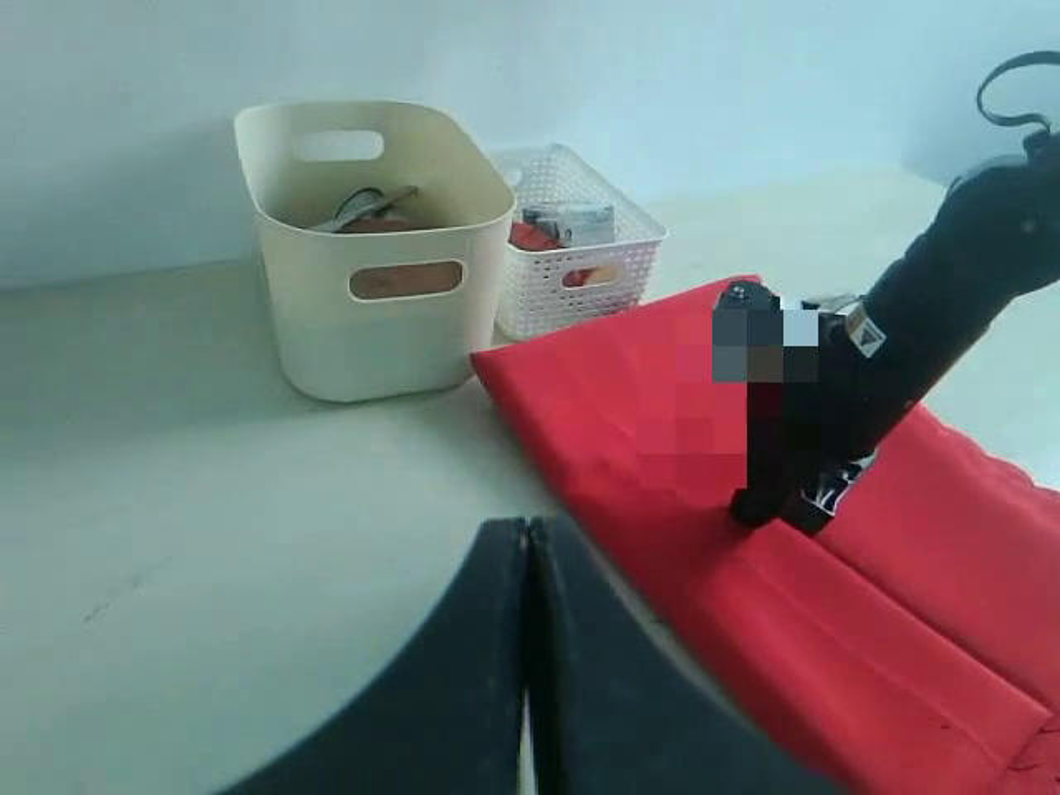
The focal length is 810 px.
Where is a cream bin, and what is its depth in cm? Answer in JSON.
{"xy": [366, 317], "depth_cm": 54.4}
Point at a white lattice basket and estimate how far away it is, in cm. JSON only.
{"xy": [580, 282], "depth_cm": 66.9}
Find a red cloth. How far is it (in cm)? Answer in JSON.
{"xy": [630, 416], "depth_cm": 60.0}
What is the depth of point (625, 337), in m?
0.675
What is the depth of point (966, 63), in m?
1.046
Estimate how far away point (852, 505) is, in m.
0.548
